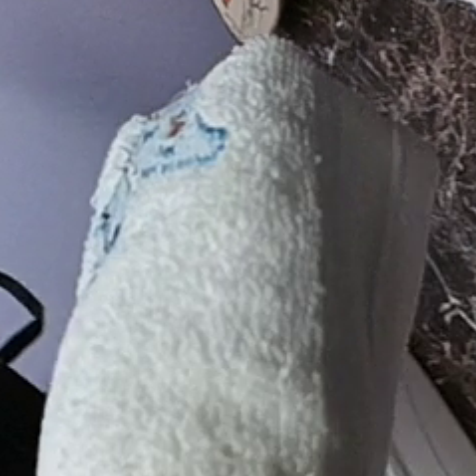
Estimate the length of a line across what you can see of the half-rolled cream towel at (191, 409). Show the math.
Physical span ≈ 4.8 cm
Edge pixels: (54, 382), (388, 448)
Apparent span = √((388 - 54)² + (448 - 382)²) = 340 px
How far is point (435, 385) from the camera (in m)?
0.536
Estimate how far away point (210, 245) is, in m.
0.090
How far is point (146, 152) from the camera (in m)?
0.109
